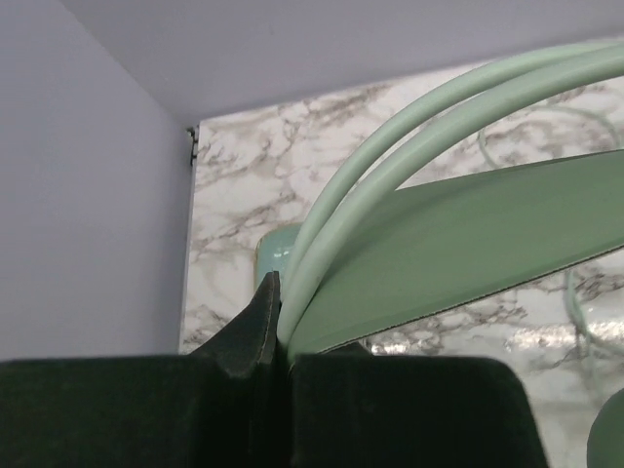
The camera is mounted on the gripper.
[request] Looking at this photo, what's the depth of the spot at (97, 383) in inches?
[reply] 1.3
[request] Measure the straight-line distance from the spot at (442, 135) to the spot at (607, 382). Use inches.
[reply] 17.5
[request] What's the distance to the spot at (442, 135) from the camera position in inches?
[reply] 3.0
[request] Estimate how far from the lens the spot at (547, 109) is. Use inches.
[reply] 19.4
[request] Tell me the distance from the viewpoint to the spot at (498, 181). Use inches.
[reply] 3.7
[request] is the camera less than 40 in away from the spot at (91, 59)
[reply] Yes
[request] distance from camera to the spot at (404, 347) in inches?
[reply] 17.5
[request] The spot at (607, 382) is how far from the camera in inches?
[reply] 15.1
